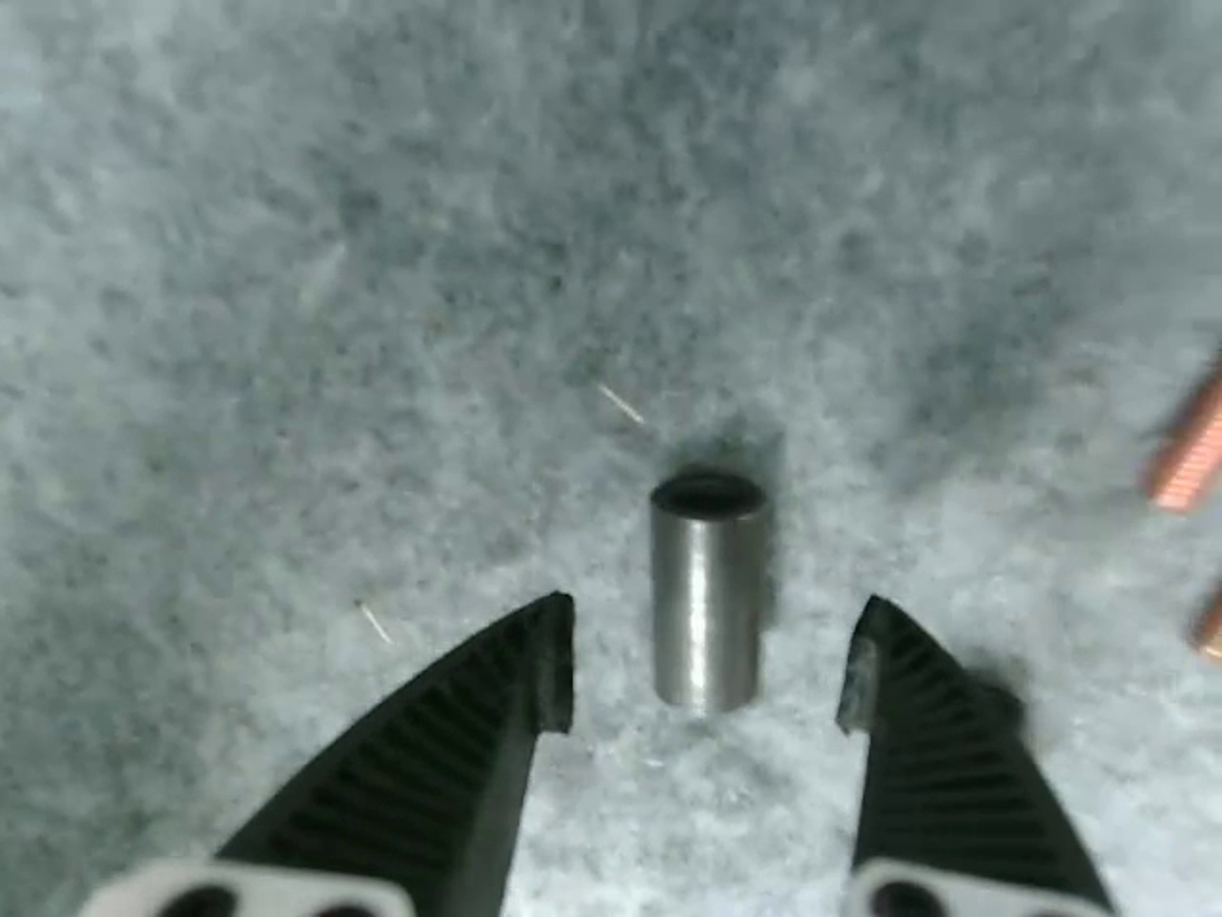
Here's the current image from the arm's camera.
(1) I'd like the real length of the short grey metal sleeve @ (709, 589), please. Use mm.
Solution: I'd say 39mm.
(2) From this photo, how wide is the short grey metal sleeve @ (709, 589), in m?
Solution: 0.017m or so.
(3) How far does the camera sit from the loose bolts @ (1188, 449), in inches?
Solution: It's roughly 5.4in from the lens.
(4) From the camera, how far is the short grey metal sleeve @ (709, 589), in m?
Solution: Maybe 0.129m.
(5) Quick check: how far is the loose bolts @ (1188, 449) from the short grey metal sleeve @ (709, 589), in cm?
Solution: Around 8.1cm.
